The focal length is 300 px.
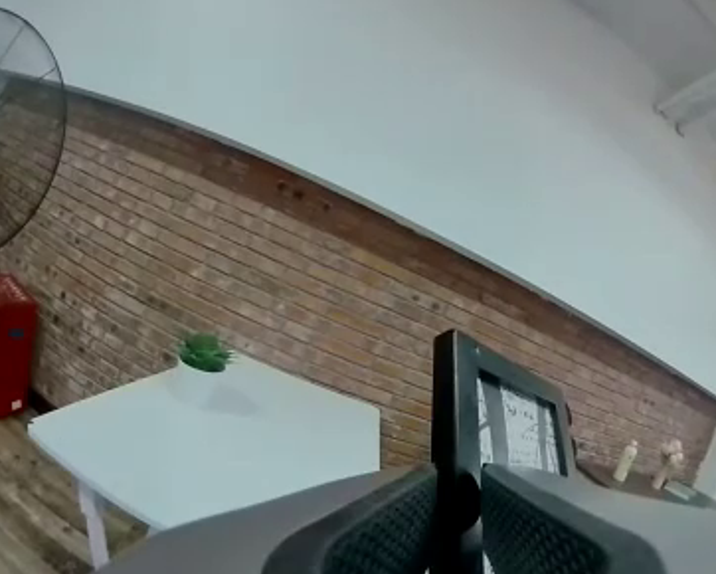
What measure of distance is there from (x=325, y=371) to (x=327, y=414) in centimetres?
24.9

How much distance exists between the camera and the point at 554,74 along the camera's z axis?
1014 millimetres

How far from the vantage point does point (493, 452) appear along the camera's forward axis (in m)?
0.105

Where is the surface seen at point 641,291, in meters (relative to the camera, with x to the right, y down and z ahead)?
(1.279, -0.006, 0.967)

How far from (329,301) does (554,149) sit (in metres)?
1.101

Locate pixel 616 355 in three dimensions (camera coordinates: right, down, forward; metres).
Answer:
(1.255, 0.330, 1.083)

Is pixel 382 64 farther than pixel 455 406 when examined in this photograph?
Yes

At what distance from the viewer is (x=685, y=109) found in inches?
34.65

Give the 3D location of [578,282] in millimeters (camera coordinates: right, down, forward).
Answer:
(873, -37, 982)

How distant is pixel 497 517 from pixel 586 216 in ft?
4.359

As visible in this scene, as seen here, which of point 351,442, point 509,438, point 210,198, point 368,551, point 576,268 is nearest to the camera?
point 368,551

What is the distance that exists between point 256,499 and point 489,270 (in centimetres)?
107.2

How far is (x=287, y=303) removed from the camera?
3.747ft

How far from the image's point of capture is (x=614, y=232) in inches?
38.71

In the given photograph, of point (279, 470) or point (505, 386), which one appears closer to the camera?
point (505, 386)

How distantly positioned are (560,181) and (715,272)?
4.156 feet

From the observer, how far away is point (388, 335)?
3.696ft

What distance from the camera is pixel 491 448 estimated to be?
0.105m

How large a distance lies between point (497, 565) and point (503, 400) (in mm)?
69

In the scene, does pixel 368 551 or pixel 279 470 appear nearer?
pixel 368 551

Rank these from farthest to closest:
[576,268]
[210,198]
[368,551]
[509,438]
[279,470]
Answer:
[210,198] → [576,268] → [279,470] → [509,438] → [368,551]

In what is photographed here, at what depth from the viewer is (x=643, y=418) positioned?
1058mm

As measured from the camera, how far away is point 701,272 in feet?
3.107
